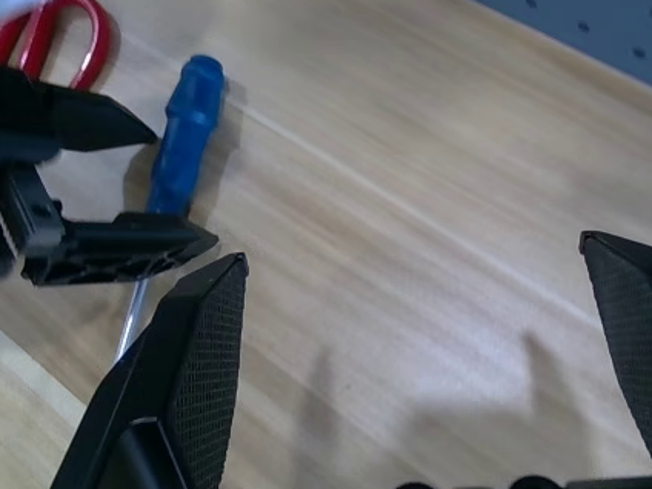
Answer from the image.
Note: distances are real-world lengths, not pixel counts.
Measured point to point, the spot at pixel (17, 394) and the spot at pixel (479, 469) are 0.176 m apart.
Measured point to point, the spot at pixel (289, 6) and the spot at pixel (156, 29) are 0.063 m apart.
Measured point to point, the spot at pixel (265, 177) and the spot at pixel (252, 74) are 0.050 m apart.
The spot at pixel (500, 340) sits 0.211 m from the camera.
Looking through the camera, the spot at pixel (17, 394) is about 0.244 m away.
